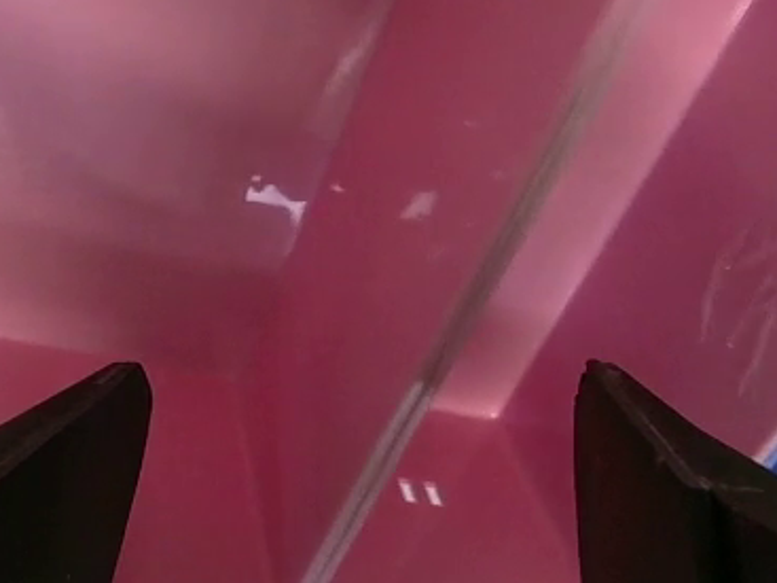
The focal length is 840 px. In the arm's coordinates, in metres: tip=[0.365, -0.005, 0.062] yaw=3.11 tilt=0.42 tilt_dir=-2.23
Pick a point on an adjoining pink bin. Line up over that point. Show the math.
Adjoining pink bin: at (396, 100)
Going straight down, the gripper lands at: (328, 387)
Gap right in the picture ≈ 0.019 m
Gap up in the picture ≈ 0.044 m
Picture right, in the arm's axes = (cos(yaw), sin(yaw)) = (cos(3.11), sin(3.11)) = (-1.000, 0.032)
Picture up, in the arm's axes = (-sin(yaw), cos(yaw)) = (-0.032, -1.000)
Move = gap right × picture right + gap up × picture up = 0.019 × (-1.000, 0.032) + 0.044 × (-0.032, -1.000) = (-0.020, -0.043) m
New position = tip + move = (0.365, -0.005) + (-0.020, -0.043) = (0.345, -0.048) m
Distance to move = √((-0.020)² + (-0.043)²) = 0.047 m
Already lined up (within 0.02 m)? 0.047 ≥ 0.02, so no
